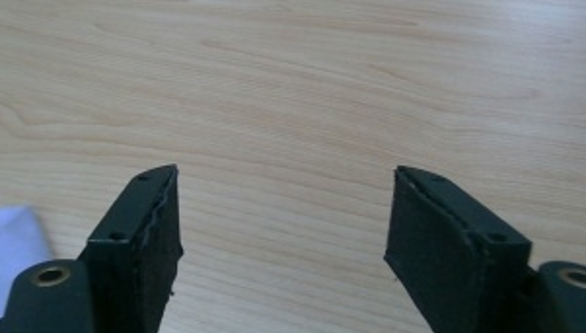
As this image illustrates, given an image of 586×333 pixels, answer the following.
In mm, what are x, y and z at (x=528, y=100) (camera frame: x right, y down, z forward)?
(133, -38, 256)

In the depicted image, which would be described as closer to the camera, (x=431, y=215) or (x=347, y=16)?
(x=431, y=215)

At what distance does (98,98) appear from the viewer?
0.25m

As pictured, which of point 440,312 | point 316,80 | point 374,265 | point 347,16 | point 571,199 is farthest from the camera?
point 347,16

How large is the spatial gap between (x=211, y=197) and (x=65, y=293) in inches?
5.73

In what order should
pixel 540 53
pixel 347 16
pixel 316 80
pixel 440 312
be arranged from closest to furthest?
pixel 440 312, pixel 316 80, pixel 540 53, pixel 347 16

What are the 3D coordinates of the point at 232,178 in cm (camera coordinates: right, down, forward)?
(-3.1, 0.6, 21.3)

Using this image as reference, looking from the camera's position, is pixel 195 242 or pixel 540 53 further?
pixel 540 53

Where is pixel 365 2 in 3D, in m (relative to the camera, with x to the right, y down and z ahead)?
(0.054, -0.124, 0.329)

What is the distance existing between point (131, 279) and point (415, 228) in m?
0.06

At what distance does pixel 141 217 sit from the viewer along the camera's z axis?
0.07m

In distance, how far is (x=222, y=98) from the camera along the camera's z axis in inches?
10.00

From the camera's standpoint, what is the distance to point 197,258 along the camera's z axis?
0.601ft

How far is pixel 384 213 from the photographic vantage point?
0.20 metres

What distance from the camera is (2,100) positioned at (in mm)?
251

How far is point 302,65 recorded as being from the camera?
10.86 inches

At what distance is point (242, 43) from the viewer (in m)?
0.29

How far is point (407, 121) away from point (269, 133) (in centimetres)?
7.7

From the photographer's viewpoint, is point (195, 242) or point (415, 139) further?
point (415, 139)

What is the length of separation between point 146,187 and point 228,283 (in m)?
0.10

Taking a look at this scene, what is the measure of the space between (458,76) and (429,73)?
0.056ft

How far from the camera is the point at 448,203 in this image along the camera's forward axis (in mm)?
84

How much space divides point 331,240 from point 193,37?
0.19 meters
